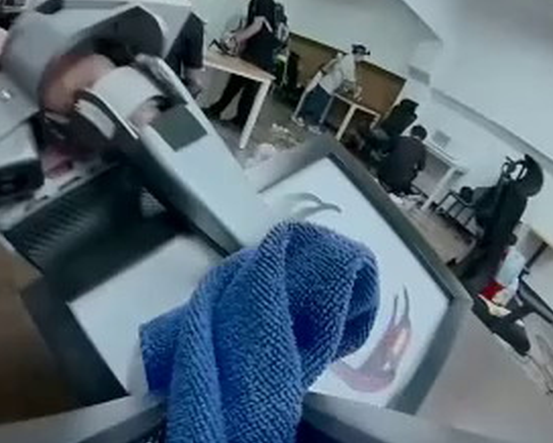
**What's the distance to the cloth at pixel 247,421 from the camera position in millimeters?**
63 mm

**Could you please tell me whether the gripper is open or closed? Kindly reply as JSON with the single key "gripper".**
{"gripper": "closed"}

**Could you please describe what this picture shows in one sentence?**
A blue textured cloth hangs in front of a dark-edged item with a white surface bearing reddish, curved shapes, with a grey and white robot arm at the left and several people near tables in the background.

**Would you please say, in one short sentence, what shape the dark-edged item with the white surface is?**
It is rectangular.

